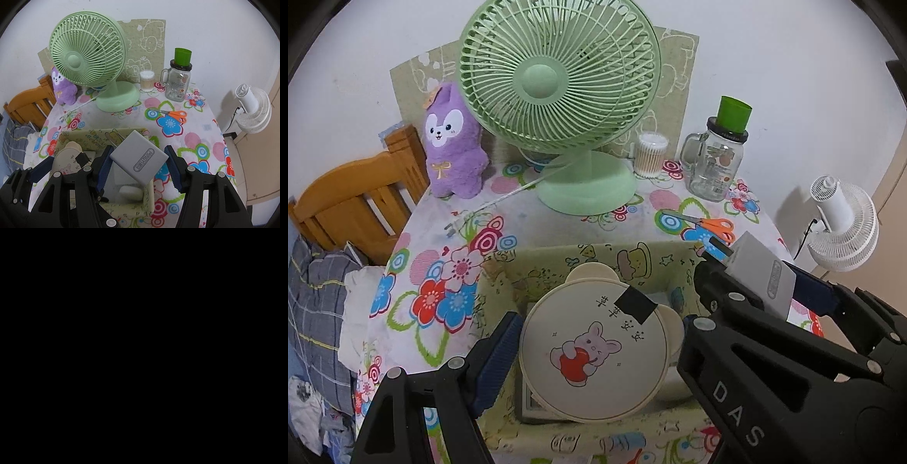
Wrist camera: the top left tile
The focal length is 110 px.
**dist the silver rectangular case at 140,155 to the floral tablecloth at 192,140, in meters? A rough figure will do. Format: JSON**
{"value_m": 0.24}

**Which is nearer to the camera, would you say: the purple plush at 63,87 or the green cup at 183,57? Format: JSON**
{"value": "green cup"}

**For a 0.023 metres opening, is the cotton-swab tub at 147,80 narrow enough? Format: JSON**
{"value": false}

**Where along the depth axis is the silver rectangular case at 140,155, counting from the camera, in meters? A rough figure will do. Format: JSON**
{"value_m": 0.10}

